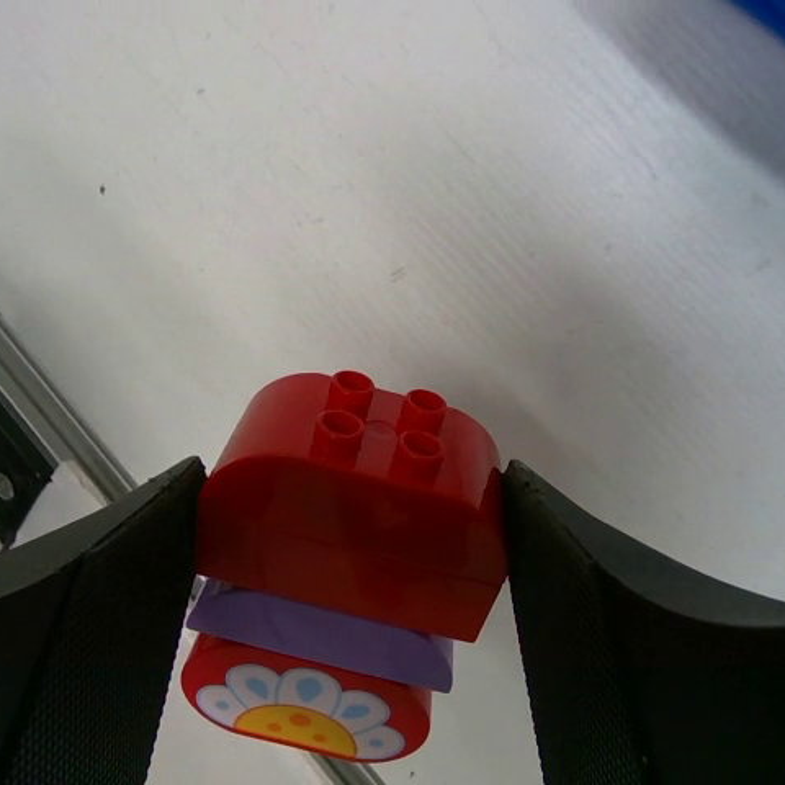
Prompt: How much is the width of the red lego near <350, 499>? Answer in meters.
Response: 0.057

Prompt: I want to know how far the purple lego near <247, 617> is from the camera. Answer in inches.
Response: 5.6

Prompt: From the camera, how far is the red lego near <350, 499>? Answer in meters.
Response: 0.123

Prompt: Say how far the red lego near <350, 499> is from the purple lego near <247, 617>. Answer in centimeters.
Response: 4.3

